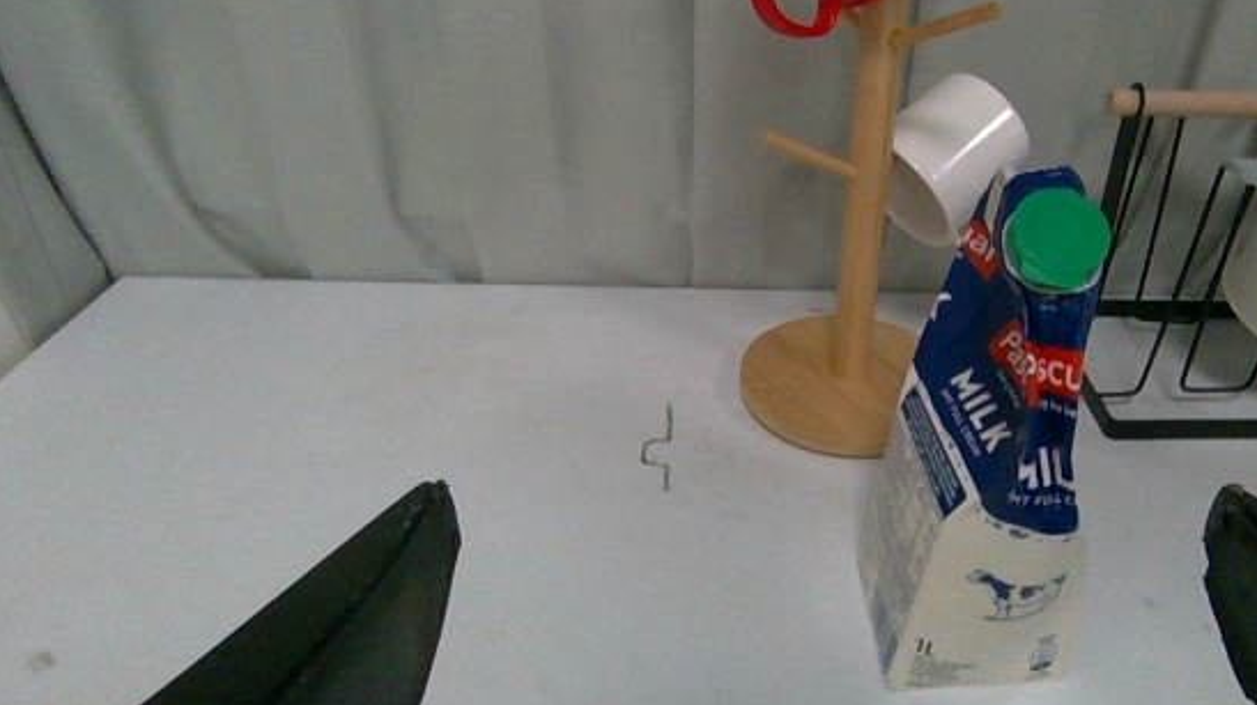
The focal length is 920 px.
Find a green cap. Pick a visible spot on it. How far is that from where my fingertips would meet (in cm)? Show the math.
Where the fingertips would meet: pixel (811, 492), depth ≈ 10.2 cm
Green cap: pixel (1055, 228), depth ≈ 28.1 cm
Forward = object depth - fingertip depth = 28.1 - 10.2 = 17.9 cm
Right of the fingertips ≈ 9.1 cm
Down from the fingertips ≈ -4.3 cm
Total distance = sqrt(forward^2 + right^2 + down^2) = sqrt(17.9^2 + 9.1^2 + (-4.3)^2) = 20.5 cm
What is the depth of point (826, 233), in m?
0.608
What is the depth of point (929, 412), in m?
0.357
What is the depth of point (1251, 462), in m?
0.496
